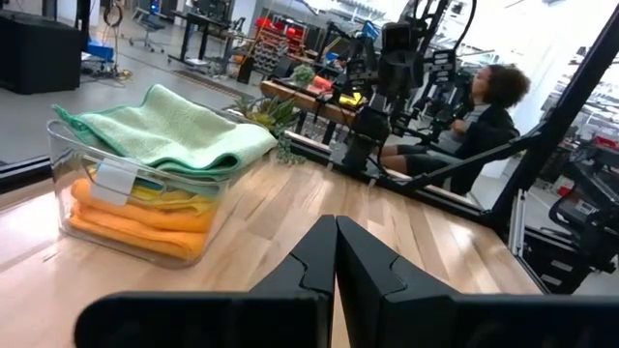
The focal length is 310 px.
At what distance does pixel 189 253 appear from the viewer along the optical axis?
322mm

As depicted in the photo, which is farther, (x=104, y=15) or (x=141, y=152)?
(x=104, y=15)

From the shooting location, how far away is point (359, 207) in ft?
2.02

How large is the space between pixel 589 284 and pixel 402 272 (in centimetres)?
96.8

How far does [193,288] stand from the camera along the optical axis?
0.30 metres

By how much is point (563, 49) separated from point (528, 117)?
0.95 meters

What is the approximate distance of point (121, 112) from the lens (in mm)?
336

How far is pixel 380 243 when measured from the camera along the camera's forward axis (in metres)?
0.08

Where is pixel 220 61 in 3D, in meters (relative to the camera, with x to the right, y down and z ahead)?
(-1.494, -1.883, 5.097)

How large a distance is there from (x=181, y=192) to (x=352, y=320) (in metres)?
0.27

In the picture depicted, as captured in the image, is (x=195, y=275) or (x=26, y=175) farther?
(x=26, y=175)

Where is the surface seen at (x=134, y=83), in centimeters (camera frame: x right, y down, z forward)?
(-227.0, -119.6, 399.6)

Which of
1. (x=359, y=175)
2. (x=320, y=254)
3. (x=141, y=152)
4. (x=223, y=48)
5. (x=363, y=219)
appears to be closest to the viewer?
(x=320, y=254)

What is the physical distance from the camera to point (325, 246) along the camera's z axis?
0.260 ft

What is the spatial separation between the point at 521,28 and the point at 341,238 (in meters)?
5.70

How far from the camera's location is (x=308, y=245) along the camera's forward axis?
0.08m

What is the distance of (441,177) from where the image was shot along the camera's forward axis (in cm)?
73.7
